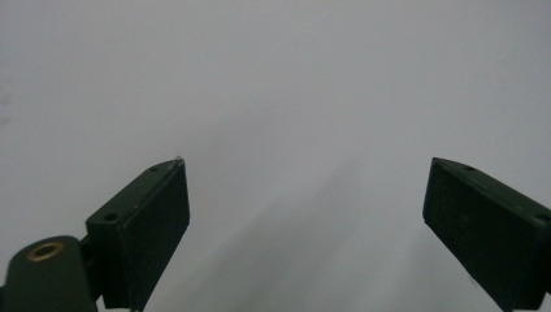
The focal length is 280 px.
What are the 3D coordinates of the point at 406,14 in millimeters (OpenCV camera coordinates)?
(109, -119, 235)

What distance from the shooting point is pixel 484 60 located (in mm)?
199

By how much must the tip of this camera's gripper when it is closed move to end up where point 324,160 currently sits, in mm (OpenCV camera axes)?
(18, -5, 46)

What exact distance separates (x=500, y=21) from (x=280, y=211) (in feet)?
0.780

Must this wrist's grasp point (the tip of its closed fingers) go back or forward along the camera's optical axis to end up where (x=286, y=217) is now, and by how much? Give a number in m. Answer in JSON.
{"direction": "forward", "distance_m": 0.028}

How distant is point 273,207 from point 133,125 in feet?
0.351

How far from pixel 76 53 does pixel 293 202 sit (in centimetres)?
21.4

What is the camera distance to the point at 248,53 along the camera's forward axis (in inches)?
8.47

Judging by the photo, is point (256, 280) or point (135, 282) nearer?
point (135, 282)

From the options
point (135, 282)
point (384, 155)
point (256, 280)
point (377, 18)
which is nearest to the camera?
point (135, 282)

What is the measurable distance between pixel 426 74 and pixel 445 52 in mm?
30

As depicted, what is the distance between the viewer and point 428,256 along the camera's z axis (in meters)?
0.129

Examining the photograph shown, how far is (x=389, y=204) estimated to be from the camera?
0.143 m

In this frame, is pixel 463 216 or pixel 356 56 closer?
pixel 463 216

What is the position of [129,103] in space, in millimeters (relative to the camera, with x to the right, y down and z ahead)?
(-100, -36, 191)

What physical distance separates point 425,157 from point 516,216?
0.100m

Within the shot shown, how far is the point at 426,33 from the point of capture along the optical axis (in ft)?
0.723

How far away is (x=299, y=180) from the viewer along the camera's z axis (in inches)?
6.03

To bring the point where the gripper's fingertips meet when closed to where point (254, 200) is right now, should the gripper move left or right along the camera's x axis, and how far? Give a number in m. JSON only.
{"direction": "left", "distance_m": 0.021}

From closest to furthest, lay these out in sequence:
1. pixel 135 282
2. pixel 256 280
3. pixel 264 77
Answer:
pixel 135 282
pixel 256 280
pixel 264 77

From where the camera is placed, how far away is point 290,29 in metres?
0.230

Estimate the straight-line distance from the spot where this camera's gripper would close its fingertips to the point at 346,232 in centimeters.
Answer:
4.5

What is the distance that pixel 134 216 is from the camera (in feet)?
0.212

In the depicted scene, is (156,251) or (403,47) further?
(403,47)

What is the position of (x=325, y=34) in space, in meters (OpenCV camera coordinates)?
(0.040, -0.097, 0.225)

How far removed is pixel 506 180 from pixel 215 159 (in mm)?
158

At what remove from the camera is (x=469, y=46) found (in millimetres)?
209
